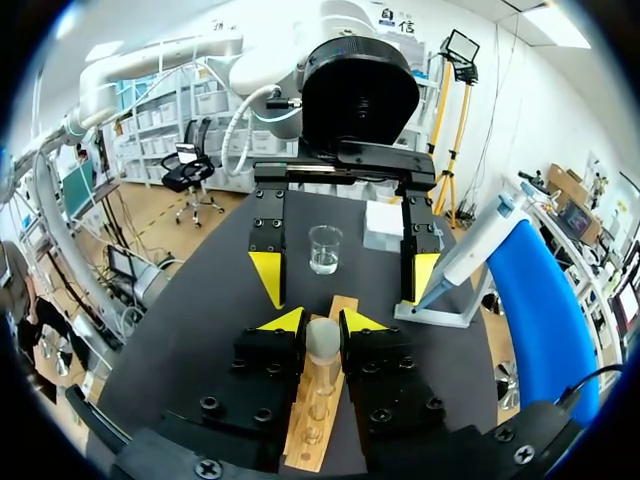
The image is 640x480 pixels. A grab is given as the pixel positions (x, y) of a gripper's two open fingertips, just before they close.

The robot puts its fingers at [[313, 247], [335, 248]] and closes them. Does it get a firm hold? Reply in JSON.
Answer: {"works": false, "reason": "too_narrow"}

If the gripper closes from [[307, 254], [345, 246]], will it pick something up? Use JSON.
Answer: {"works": true}

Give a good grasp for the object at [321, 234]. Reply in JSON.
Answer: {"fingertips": [[303, 246], [345, 249]]}

